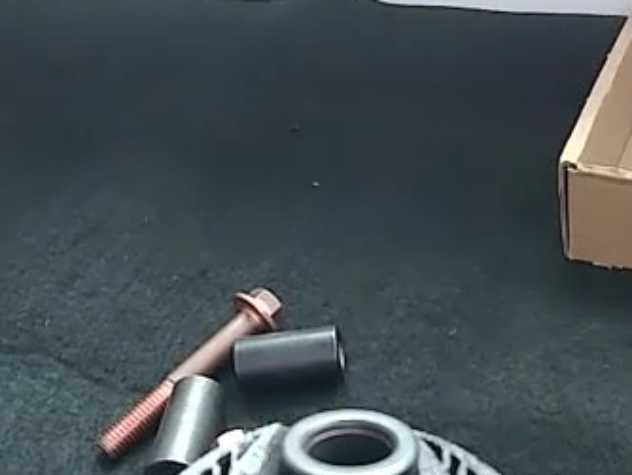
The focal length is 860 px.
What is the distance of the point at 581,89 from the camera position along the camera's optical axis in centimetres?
40.5

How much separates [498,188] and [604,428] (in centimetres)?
13.4

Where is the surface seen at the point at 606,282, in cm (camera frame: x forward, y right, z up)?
(30.1, 10.3, -1.6)

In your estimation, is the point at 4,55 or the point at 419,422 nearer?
the point at 419,422

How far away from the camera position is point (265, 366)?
0.932 feet

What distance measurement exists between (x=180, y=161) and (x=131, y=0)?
21.8 centimetres

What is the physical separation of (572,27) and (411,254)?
0.619 feet

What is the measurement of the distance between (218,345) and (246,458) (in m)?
0.182

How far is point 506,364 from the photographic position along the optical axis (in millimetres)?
281

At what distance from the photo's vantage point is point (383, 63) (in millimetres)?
464

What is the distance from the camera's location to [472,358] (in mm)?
285

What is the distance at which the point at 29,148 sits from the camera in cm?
46.8

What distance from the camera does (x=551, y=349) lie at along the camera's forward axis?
0.282 metres

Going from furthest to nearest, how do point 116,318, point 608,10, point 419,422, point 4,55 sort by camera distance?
point 4,55, point 608,10, point 116,318, point 419,422

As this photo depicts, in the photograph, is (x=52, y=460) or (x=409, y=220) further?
(x=409, y=220)

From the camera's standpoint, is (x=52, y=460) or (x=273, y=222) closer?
(x=52, y=460)

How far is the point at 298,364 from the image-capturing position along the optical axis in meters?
0.282

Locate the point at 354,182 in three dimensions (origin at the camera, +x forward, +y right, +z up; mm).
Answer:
(384, 17, 24)

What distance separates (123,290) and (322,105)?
0.150 metres

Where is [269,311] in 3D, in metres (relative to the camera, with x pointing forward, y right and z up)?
(0.309, -0.017, -0.027)

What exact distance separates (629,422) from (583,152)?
0.297 feet

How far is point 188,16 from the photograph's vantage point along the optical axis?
55.9 cm

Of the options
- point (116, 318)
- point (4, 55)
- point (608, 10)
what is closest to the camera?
point (116, 318)
